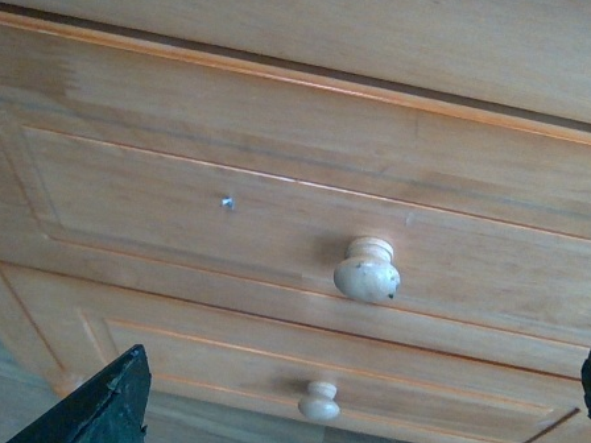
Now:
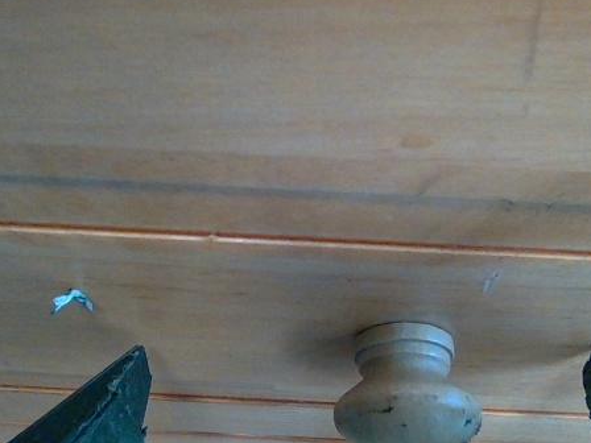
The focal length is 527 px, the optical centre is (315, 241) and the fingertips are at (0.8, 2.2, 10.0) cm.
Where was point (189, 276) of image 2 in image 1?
[282, 198]
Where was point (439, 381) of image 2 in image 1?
[384, 261]
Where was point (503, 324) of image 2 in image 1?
[416, 245]
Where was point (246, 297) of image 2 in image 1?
[303, 213]
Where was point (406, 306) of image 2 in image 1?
[373, 227]
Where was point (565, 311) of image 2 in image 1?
[443, 240]
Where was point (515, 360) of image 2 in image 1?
[423, 270]
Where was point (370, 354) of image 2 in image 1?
[354, 249]
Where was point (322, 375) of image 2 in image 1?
[328, 268]
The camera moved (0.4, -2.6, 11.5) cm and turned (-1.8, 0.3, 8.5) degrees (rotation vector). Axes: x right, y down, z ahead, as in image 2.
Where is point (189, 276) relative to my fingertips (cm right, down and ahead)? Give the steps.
In image 1: (282, 198)
Lens distortion: small
Corrected for the turn = (282, 198) rotated by (1.8, -0.3, -8.5) degrees = (272, 187)
Parallax in y = 187 - 276 = -89 px
Pixels from centre = 187 - 241 = -54 px
Depth = (focal length * move down - pixels from centre * move ahead) / parallax = (527 * (-2.6) - (-54) * 11.5) / (-89) = (-1370.2 - (-621)) / (-89) = -749.2 / (-89) = 8.4 cm
Right of the camera = (x - centre x) * depth / focal length = (189 - 315) * 8.4 / 527 = -2.0 cm
Down from the camera = (y - centre y) * depth / focal length = (276 - 241) * 8.4 / 527 = 0.6 cm
Offset = (right, down, depth) - fingertips = (-2.0, 0.6, 8.4) - (0.8, 2.2, 10.0) = (-2.8, -1.6, -1.6) cm
Between the fingers? no
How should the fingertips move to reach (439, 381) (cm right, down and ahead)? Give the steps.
In image 1: (384, 261)
Lens distortion: small
Corrected for the turn = (384, 261) rotated by (1.8, -0.3, -8.5) degrees = (382, 234)
Parallax in y = 234 - 381 = -147 px
Pixels from centre = 234 - 241 = -7 px
Depth = (focal length * move down - pixels from centre * move ahead) / parallax = (527 * (-2.6) - (-7) * 11.5) / (-147) = (-1370.2 - (-80.5)) / (-147) = -1289.7 / (-147) = 8.8 cm
Right of the camera = (x - centre x) * depth / focal length = (439 - 315) * 8.8 / 527 = 2.1 cm
Down from the camera = (y - centre y) * depth / focal length = (381 - 241) * 8.8 / 527 = 2.3 cm
Offset = (right, down, depth) - fingertips = (2.1, 2.3, 8.8) - (0.8, 2.2, 10.0) = (1.3, 0.1, -1.2) cm
Between the fingers? yes
